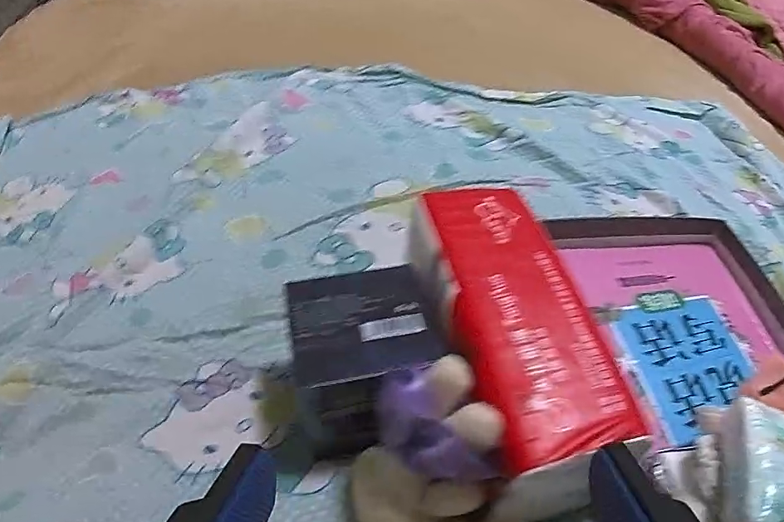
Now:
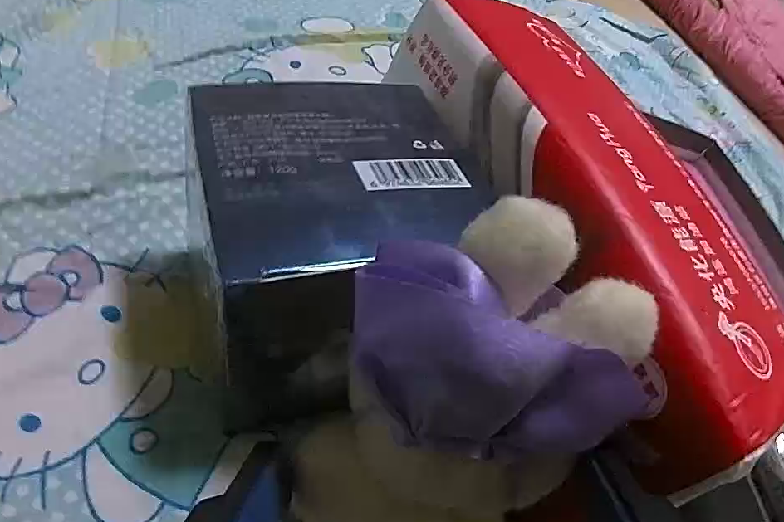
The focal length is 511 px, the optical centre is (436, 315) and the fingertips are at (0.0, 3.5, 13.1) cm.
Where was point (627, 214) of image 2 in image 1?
[492, 344]
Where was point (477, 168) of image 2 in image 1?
[431, 317]
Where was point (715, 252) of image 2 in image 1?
[558, 354]
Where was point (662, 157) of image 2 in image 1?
[547, 294]
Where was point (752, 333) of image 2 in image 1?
[564, 404]
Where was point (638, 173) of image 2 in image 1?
[514, 312]
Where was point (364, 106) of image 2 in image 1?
[374, 286]
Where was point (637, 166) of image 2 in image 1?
[517, 307]
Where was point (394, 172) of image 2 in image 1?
[383, 327]
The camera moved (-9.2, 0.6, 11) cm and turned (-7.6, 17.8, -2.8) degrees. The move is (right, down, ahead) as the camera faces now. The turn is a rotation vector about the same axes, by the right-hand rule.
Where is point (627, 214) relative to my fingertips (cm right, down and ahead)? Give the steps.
Match in image 1: (492, 344)
Lens distortion: small
With the camera's turn undone = (492, 344) rotated by (7.6, -17.8, 2.8) degrees = (332, 274)
Shift in x = 332 - 627 = -295 px
Pixels from centre = 332 - 436 = -104 px
Depth = (focal length * move right - pixels from centre * move ahead) / shift = (511 * (-9.2) - (-104) * 11) / (-295) = (-4701.2 - (-1144)) / (-295) = -3557.2 / (-295) = 12.1 cm
Right of the camera ~ 4.8 cm
Down from the camera ~ -2.6 cm
Offset = (right, down, depth) - fingertips = (4.8, -2.6, 12.1) - (0.0, 3.5, 13.1) = (4.8, -6.1, -1.0) cm
Between the fingers? no
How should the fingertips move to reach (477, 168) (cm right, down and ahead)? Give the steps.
Match in image 1: (431, 317)
Lens distortion: small
With the camera's turn undone = (431, 317) rotated by (7.6, -17.8, 2.8) degrees = (267, 242)
Shift in x = 267 - 477 = -210 px
Pixels from centre = 267 - 436 = -169 px
Depth = (focal length * move right - pixels from centre * move ahead) / shift = (511 * (-9.2) - (-169) * 11) / (-210) = (-4701.2 - (-1859)) / (-210) = -2842.2 / (-210) = 13.5 cm
Right of the camera = (x - centre x) * depth / focal length = (477 - 436) * 13.5 / 511 = 1.1 cm
Down from the camera = (y - centre y) * depth / focal length = (168 - 315) * 13.5 / 511 = -3.9 cm
Offset = (right, down, depth) - fingertips = (1.1, -3.9, 13.5) - (0.0, 3.5, 13.1) = (1.1, -7.4, 0.4) cm
Between the fingers? no
